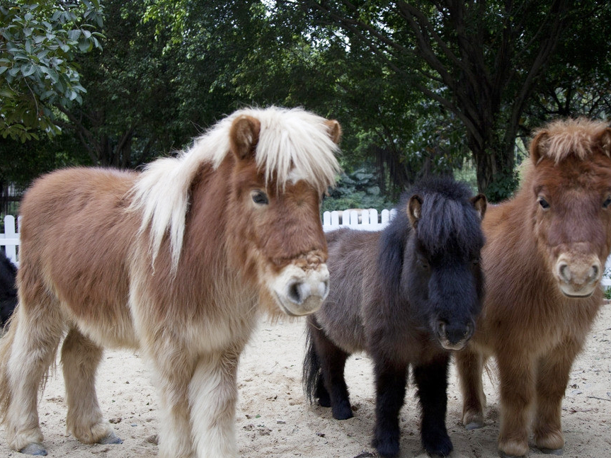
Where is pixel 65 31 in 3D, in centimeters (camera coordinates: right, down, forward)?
(-185, -153, 449)

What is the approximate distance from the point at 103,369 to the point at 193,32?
31.4 ft

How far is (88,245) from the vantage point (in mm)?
3884

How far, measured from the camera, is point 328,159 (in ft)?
10.2

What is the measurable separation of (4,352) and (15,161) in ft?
56.5

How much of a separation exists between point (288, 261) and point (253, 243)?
0.95ft

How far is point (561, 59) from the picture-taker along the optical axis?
37.9 feet

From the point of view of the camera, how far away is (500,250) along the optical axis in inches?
174

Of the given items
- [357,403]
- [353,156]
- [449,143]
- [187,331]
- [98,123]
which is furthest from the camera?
[353,156]

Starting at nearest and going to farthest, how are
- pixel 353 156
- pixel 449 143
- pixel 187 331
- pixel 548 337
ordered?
1. pixel 187 331
2. pixel 548 337
3. pixel 449 143
4. pixel 353 156

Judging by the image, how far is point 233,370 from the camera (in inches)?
139

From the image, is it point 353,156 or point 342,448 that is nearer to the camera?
point 342,448

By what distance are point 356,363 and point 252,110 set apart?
183 inches

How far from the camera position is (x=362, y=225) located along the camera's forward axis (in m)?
12.5

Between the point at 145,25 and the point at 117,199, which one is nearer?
the point at 117,199

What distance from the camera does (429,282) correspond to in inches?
145

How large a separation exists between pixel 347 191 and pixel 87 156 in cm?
1641

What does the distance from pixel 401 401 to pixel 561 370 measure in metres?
1.21

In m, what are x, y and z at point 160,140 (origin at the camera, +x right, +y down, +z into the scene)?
(-4.86, -2.96, 19.44)

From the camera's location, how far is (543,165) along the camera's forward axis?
13.1ft

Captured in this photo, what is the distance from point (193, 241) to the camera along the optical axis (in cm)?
332

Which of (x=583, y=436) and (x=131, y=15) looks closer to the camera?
(x=583, y=436)

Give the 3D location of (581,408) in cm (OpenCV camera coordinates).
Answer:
(256, 166, 532)
